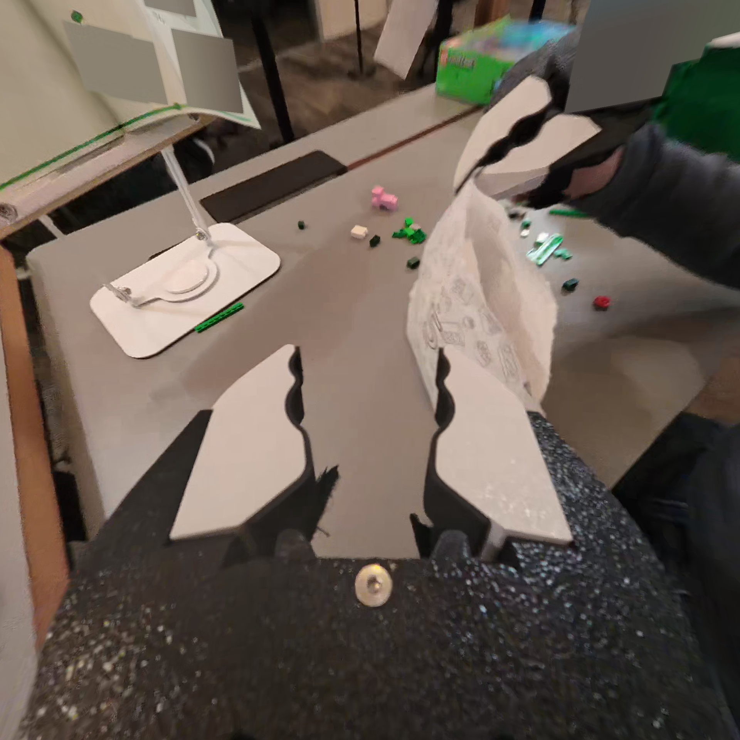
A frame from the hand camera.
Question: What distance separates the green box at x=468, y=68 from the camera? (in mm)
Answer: It's 629 millimetres away.

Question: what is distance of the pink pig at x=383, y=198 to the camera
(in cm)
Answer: Estimated at 48.1 centimetres.

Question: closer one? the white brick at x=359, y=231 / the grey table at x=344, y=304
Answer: The grey table, I think.

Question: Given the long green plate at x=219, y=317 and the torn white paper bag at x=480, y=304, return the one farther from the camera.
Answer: The long green plate.

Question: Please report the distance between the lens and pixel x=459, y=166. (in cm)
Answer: The depth is 21.0 centimetres.

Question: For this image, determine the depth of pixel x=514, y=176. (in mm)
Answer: The depth is 201 millimetres.

